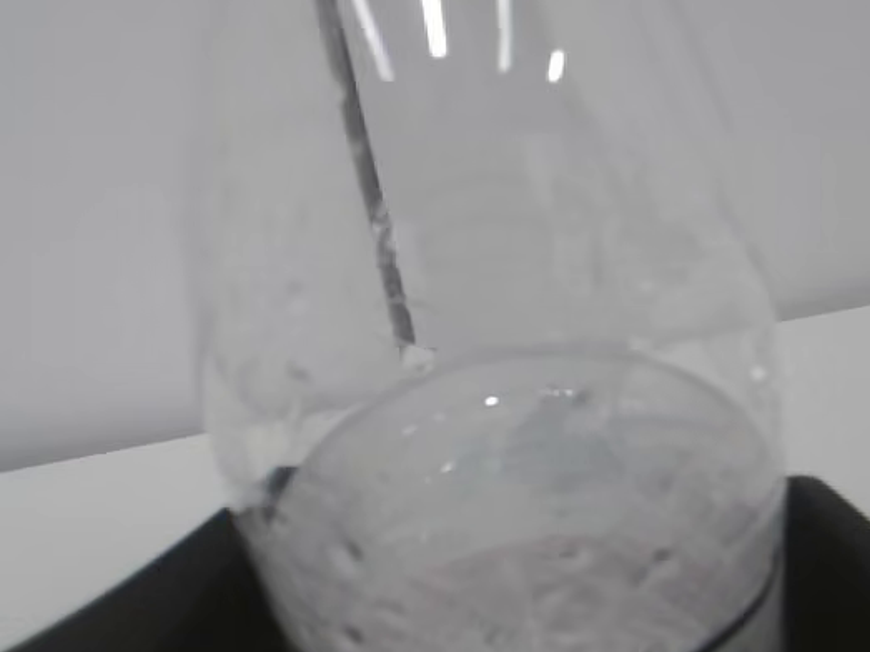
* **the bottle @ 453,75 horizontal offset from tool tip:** left by 3.5 centimeters
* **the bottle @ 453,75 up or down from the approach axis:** up
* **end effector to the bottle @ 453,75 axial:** 23.1 centimeters
